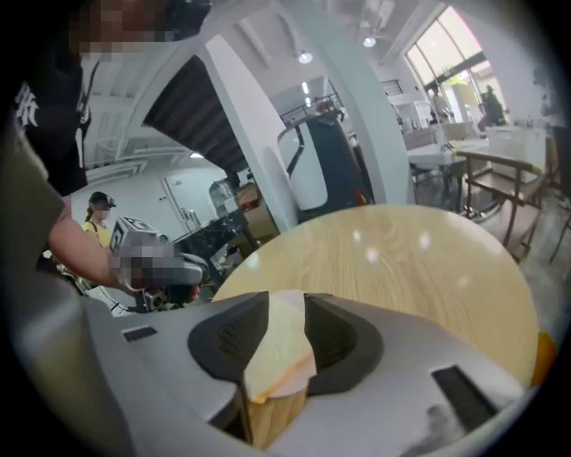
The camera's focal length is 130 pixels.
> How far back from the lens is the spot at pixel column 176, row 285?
Approx. 14.3 cm
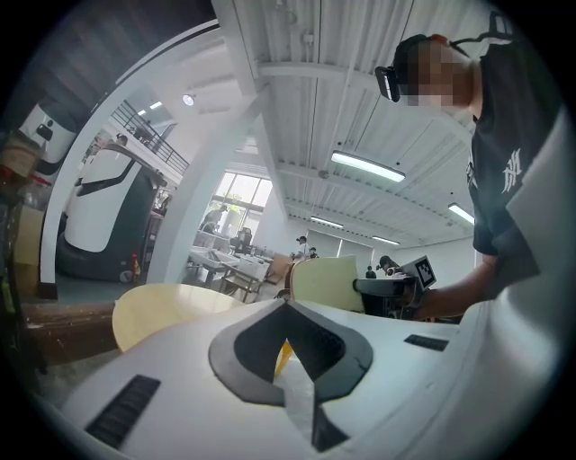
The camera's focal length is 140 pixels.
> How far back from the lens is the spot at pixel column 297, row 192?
Approx. 383.2 cm
